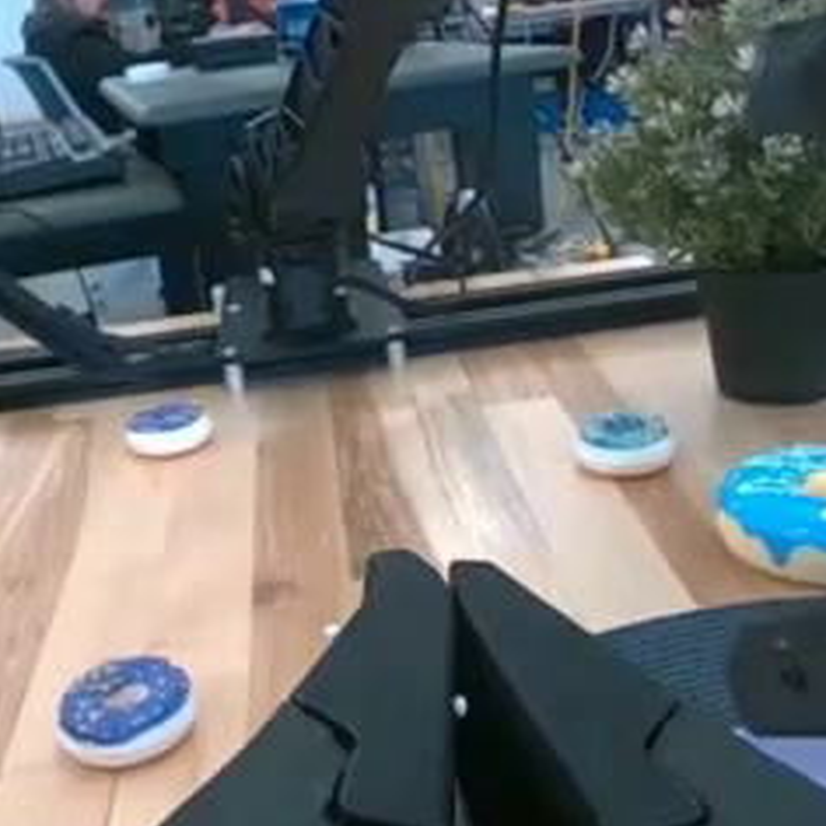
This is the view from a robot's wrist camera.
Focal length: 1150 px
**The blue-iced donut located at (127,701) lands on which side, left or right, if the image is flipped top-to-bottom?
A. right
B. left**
B

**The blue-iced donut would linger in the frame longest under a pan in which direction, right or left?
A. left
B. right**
A

